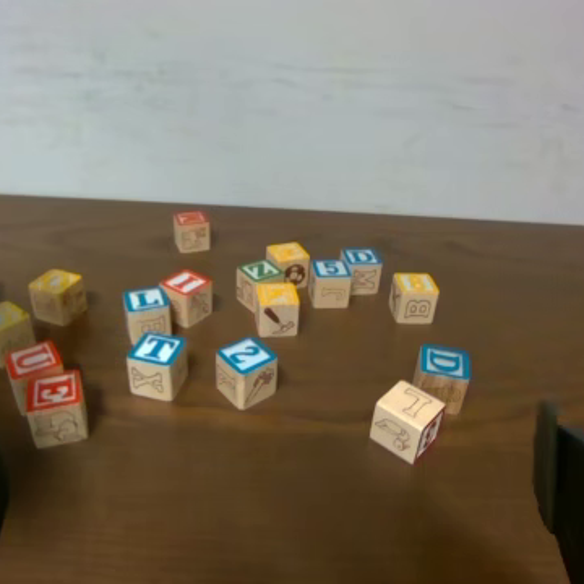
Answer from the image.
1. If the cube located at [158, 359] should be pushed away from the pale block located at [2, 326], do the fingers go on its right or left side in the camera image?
Left
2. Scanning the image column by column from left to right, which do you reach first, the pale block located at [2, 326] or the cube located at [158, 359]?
The pale block
